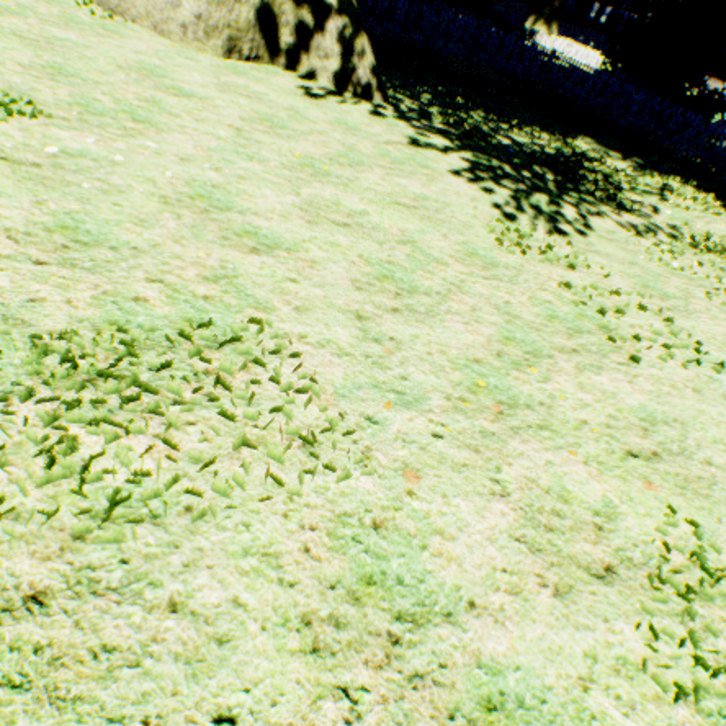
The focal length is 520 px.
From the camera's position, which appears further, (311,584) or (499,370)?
(499,370)

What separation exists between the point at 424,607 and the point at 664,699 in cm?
123

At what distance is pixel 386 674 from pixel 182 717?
81 cm

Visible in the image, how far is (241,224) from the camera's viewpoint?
191 inches

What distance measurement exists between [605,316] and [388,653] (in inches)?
182

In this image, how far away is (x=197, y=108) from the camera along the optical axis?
274 inches

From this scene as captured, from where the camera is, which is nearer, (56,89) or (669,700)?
(669,700)

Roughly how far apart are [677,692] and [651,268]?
656cm

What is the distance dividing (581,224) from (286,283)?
6.24 metres

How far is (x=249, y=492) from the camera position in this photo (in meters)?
2.68

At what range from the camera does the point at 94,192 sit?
4531mm

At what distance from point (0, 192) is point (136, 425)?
2723mm

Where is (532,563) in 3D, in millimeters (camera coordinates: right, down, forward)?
(928, 1097, 2855)

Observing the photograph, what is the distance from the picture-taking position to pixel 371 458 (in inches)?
122

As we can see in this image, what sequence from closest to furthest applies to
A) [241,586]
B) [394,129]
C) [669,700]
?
[241,586] < [669,700] < [394,129]

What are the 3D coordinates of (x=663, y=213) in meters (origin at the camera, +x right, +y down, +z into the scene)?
(6.55, -3.27, 11.37)

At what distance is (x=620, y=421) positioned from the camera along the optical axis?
419cm

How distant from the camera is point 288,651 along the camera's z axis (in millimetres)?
2154

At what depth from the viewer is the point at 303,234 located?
5.07m

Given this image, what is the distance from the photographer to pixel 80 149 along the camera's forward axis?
5076 mm

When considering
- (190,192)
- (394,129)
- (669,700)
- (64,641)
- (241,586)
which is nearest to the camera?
(64,641)

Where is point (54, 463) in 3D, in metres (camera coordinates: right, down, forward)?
(-1.45, 0.47, 2.48)

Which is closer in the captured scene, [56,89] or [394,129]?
[56,89]
